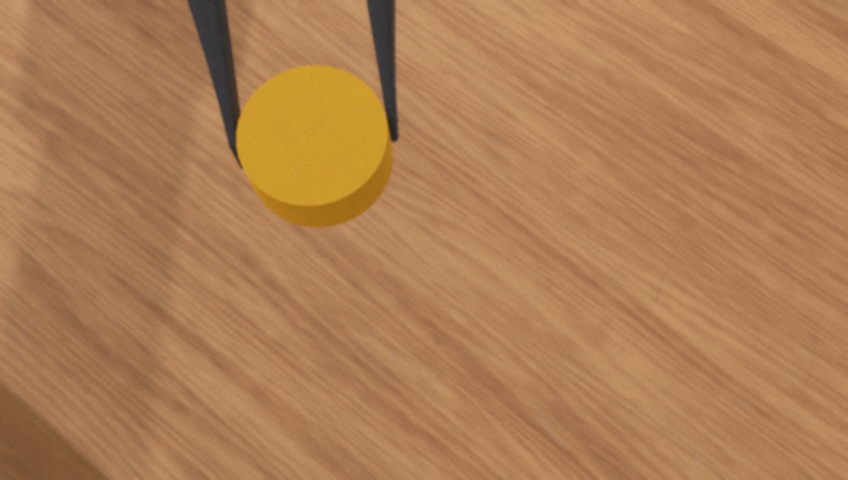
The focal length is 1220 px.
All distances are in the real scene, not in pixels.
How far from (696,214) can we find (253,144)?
0.30 metres

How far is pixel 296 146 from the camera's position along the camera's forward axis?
0.37m

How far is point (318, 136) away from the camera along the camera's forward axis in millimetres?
367

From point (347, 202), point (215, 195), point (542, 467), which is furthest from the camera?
point (215, 195)

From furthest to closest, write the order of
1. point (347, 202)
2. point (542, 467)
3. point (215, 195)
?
point (215, 195), point (542, 467), point (347, 202)

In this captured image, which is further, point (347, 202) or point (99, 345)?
point (99, 345)

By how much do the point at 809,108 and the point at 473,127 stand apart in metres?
0.17

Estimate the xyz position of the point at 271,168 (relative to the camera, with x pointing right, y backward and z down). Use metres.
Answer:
(-0.046, -0.365, -0.021)

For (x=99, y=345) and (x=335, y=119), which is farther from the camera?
(x=99, y=345)

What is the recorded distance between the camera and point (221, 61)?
14.88 inches

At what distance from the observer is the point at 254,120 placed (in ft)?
1.21

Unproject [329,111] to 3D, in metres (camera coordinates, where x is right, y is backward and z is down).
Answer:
(-0.029, -0.369, -0.039)

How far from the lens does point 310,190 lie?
36.2 centimetres

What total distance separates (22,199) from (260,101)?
28.6 cm

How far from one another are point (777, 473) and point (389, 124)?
0.949 ft

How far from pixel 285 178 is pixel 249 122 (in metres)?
0.02

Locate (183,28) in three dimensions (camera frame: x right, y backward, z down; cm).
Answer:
(-12.9, -65.3, -11.4)

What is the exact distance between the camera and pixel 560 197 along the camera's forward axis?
2.005 ft

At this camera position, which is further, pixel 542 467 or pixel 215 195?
pixel 215 195

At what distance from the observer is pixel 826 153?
62.0 cm

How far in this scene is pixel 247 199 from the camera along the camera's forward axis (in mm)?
612

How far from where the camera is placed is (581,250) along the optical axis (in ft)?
1.97

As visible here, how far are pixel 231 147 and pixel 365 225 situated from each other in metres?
0.24
